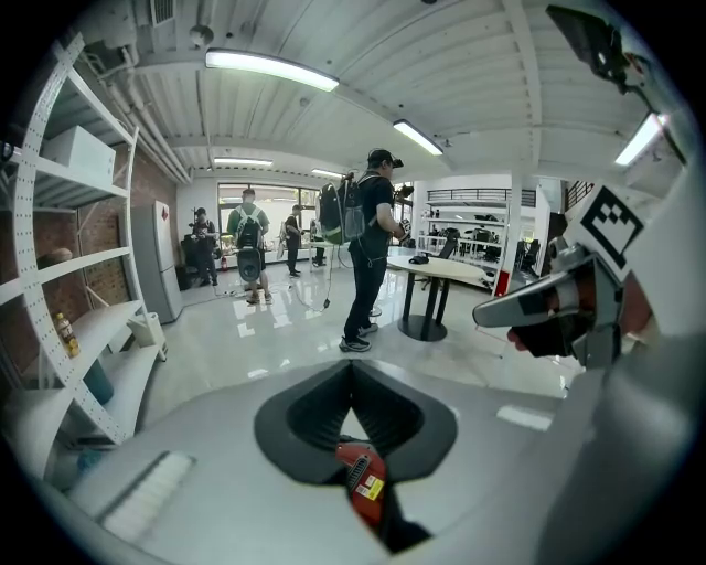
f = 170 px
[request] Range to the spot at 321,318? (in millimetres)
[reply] 1869
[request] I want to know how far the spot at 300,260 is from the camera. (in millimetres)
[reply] 5231
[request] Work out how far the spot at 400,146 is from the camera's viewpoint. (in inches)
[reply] 101.1
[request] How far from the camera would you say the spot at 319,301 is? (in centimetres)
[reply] 230.1
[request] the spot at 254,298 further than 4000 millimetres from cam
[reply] No
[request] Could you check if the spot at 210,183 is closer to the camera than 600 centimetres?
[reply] Yes
